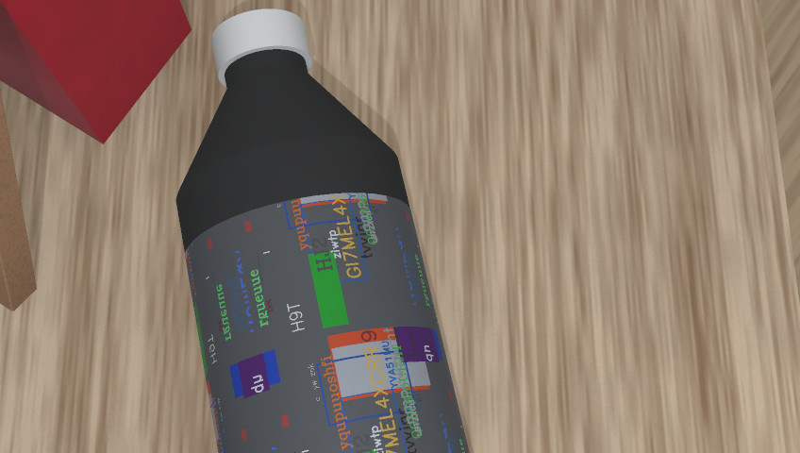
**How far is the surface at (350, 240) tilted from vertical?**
64°.

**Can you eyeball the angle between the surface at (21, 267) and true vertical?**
0°.

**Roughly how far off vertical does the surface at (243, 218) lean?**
68°.

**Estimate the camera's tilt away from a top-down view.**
18°.

